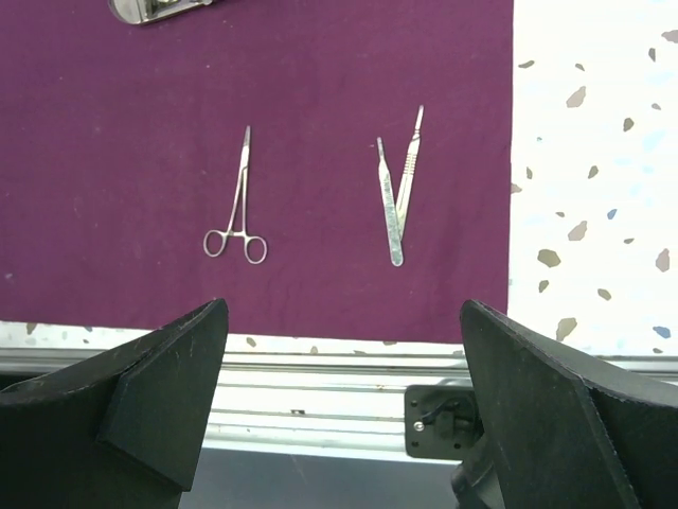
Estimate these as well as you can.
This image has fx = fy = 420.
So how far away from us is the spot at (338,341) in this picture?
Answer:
16.8in
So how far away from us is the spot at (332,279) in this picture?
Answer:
16.6in
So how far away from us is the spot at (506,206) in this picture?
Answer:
15.1in
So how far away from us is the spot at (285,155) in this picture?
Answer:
16.6in
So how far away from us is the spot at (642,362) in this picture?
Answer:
14.6in
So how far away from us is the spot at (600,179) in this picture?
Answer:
14.5in
